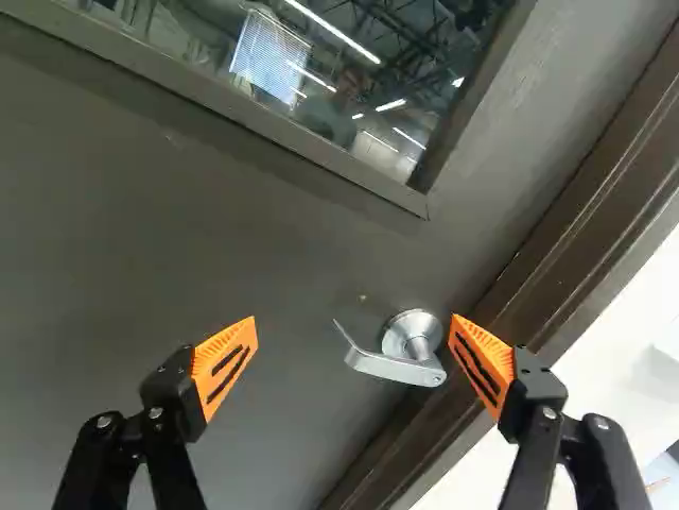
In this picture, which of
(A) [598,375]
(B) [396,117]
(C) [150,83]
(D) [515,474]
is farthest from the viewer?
(A) [598,375]

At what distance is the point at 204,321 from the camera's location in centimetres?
26.8

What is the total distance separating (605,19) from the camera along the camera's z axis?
0.717 feet

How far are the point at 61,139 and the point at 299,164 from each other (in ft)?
0.578

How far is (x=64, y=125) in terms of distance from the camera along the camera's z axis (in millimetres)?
178

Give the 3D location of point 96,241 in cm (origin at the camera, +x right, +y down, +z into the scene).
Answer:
(-21.7, -2.0, 21.3)

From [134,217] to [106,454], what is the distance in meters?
0.190

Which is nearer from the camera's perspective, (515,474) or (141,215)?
(515,474)

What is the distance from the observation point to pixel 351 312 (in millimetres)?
307

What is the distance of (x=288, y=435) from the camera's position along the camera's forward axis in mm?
378

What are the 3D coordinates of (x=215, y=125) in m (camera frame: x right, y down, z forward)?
(-0.106, -0.111, 0.200)

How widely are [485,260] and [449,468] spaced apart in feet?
0.930

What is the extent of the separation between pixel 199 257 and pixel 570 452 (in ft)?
0.928

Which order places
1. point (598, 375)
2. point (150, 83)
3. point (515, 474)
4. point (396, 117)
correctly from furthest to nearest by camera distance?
point (598, 375), point (396, 117), point (150, 83), point (515, 474)

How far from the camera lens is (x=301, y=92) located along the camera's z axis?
21.6 cm

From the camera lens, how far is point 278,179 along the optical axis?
0.227 m

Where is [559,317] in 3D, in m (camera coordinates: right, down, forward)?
(0.215, 0.053, 0.257)

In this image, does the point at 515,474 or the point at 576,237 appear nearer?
the point at 515,474

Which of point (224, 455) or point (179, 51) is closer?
point (179, 51)

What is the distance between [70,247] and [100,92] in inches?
5.01

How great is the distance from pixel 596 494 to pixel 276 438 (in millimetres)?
394

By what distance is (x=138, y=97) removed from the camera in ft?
0.597

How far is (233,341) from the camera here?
155mm
